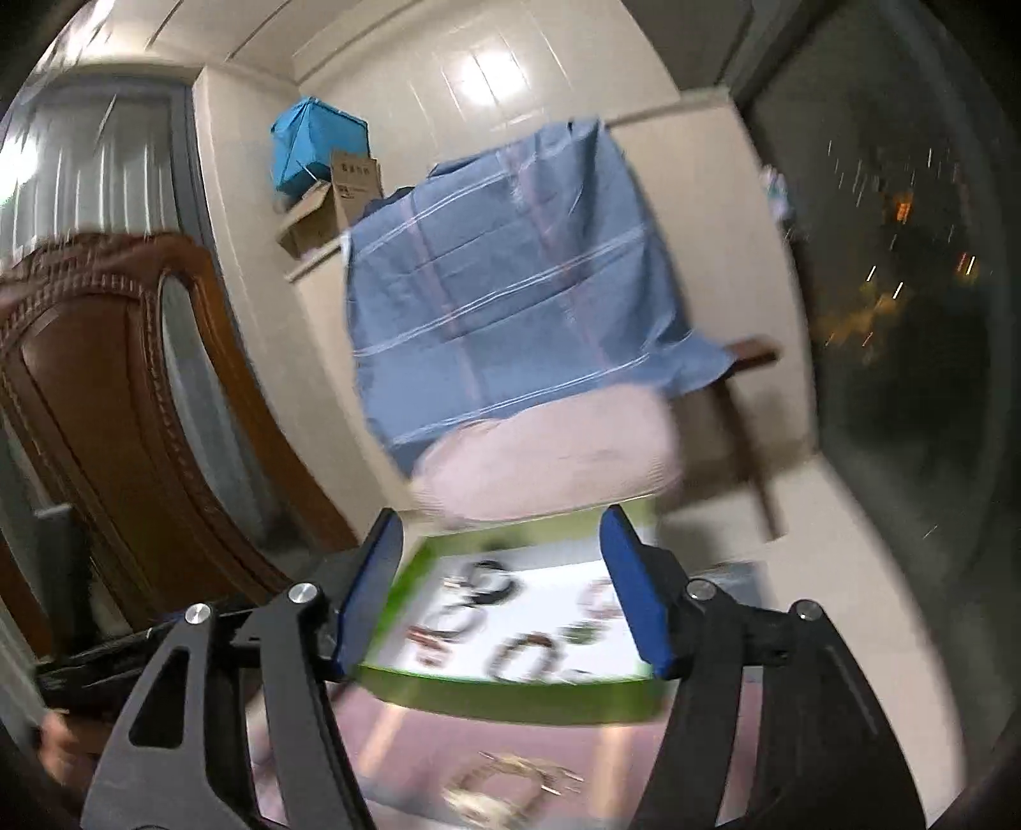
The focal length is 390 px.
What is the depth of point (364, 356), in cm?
111.4
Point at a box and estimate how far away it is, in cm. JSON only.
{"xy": [331, 205], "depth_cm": 116.6}
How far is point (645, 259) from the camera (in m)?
0.87
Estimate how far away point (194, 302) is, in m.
0.36
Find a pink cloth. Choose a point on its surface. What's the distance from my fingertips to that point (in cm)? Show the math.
Where the fingertips would meet: pixel (508, 523), depth ≈ 12.9 cm
Pink cloth: pixel (604, 445), depth ≈ 50.0 cm
Ahead = object depth - fingertip depth = 50.0 - 12.9 = 37.1 cm
Right of the fingertips ≈ 12.8 cm
Down from the fingertips ≈ 0.3 cm
Distance = √(ahead² + right² + down²) = √(37.1² + 12.8² + 0.3²) = 39.2 cm
